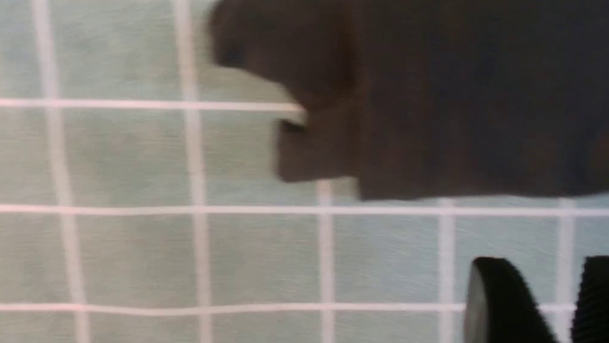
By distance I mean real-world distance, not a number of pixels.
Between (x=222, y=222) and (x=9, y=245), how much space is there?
7.8 cm

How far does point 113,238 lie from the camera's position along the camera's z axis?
0.210 metres

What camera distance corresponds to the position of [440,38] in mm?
196

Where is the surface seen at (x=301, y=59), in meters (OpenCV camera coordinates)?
(-0.001, -0.040, 0.196)

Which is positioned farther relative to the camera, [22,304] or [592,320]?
[22,304]

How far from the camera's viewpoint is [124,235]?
0.689 ft

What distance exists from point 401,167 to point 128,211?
0.103 meters

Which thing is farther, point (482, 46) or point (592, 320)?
point (482, 46)

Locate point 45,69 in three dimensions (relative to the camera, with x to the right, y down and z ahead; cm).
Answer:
(-9.1, -3.6, 19.7)

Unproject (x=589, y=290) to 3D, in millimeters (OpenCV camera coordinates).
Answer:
(55, 23, 103)

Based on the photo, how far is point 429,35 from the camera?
196 millimetres

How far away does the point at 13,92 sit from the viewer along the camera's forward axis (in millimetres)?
199

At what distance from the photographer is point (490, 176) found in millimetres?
205

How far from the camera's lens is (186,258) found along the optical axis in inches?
8.35

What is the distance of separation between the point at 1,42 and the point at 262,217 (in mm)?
109

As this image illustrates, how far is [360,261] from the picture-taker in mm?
213

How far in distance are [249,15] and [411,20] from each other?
5.8 centimetres

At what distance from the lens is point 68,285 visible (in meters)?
0.213

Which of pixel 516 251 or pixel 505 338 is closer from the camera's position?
pixel 505 338

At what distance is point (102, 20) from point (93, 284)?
9.8 centimetres

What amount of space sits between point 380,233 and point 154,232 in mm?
86
